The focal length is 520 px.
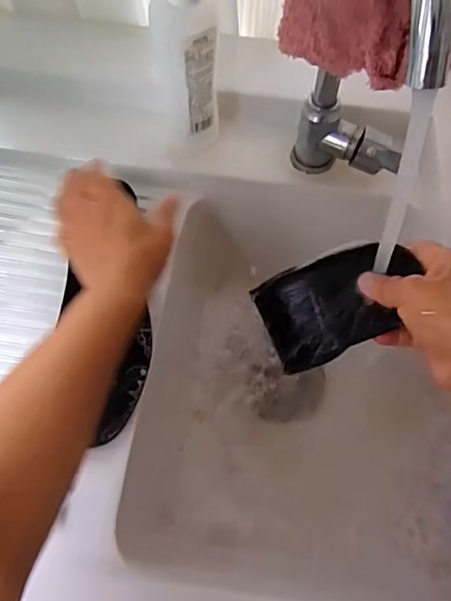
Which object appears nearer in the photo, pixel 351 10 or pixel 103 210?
pixel 351 10

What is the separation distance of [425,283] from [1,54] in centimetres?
65.0

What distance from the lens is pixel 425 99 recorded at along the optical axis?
29.4cm

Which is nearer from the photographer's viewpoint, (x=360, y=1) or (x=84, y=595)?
(x=360, y=1)

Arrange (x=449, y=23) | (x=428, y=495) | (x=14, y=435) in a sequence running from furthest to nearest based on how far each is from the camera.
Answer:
(x=428, y=495)
(x=14, y=435)
(x=449, y=23)

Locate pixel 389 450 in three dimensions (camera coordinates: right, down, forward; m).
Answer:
(0.193, 0.174, 0.628)

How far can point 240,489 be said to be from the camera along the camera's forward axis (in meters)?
0.608

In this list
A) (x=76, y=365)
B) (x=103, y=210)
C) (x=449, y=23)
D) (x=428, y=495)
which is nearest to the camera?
(x=449, y=23)

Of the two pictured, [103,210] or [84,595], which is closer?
[103,210]

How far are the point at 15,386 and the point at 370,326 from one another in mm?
258

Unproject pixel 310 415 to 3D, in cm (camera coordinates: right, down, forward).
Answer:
(10.4, 13.8, 64.9)

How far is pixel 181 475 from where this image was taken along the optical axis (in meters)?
0.588

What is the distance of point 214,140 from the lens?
0.555 meters

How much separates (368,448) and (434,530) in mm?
104

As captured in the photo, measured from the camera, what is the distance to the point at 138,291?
1.342ft

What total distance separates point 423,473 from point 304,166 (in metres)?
0.375

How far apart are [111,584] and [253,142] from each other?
0.478 m

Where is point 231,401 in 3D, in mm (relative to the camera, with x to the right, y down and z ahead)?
(7, 119, 635)

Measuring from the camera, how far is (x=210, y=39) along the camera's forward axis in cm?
45.8

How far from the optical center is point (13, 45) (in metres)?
0.677

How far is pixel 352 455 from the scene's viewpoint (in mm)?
633

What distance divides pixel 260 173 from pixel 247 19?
25.9cm

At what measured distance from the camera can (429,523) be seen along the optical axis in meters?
0.591
